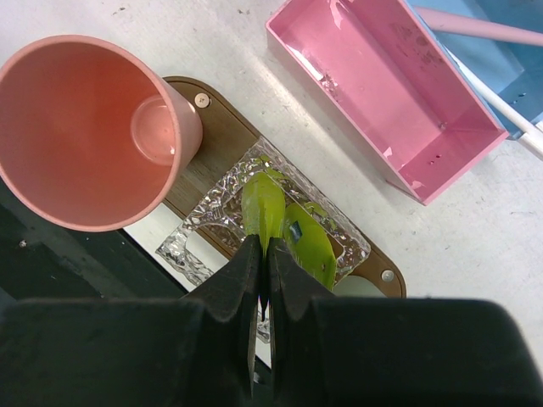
> Tell me which of the spot at (477, 70) and the spot at (114, 117) is more distant from the lens.
The spot at (477, 70) is the more distant one.
> Depth estimate for the spot at (48, 164), please.
Approximately 0.175 m.
> Measure how far the spot at (48, 164) and the spot at (114, 117) are from each other.
Roughly 0.079 m.
> The spot at (439, 81) closer than 0.11 m to the lens?
nope
> How far is it from the spot at (386, 119) over to the spot at (186, 269)?
Roughly 0.211 m in a straight line.
> What's the distance to the spot at (386, 119) from the camera position?
That's 0.294 m.
